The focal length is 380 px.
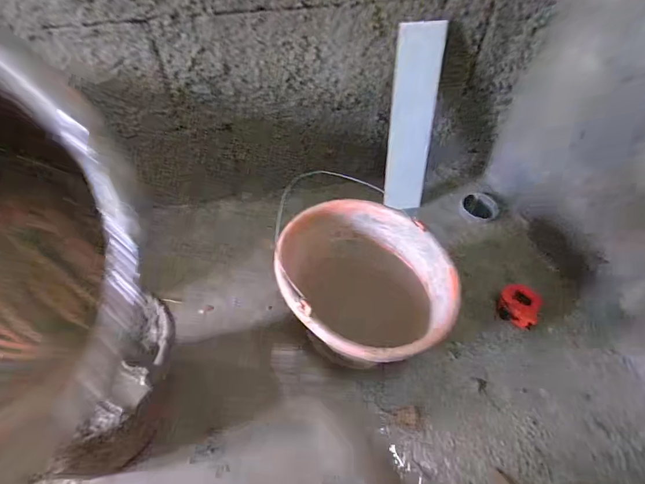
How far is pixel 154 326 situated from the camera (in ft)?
1.698

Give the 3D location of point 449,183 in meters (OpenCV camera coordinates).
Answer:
(0.329, -0.152, 0.985)

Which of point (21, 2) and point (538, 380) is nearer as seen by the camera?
point (21, 2)

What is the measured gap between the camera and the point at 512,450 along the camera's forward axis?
605 mm

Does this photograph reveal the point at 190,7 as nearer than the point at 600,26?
Yes

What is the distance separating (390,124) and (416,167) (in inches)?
4.84

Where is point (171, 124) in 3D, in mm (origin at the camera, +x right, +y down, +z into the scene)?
(-286, -221, 718)

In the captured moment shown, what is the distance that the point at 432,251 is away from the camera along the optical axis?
615mm

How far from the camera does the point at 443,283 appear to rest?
1.934 feet

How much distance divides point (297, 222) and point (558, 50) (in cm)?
59.8

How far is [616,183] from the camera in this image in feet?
2.214

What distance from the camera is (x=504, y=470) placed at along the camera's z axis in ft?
1.919

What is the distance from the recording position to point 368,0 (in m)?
0.635

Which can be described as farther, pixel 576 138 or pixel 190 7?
pixel 576 138

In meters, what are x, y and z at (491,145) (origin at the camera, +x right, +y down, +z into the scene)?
(0.409, -0.233, 0.920)

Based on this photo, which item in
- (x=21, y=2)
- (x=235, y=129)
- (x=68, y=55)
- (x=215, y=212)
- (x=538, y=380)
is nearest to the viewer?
(x=21, y=2)

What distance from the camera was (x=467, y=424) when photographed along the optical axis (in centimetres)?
62.5

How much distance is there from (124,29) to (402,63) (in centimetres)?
47.7

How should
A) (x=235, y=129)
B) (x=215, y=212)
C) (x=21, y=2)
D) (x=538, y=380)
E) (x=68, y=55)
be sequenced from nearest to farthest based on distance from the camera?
(x=21, y=2)
(x=68, y=55)
(x=538, y=380)
(x=235, y=129)
(x=215, y=212)

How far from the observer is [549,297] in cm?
74.7

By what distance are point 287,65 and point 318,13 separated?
10.0 cm

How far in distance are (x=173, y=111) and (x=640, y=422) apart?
3.185 ft

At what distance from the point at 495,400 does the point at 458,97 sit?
2.046 ft
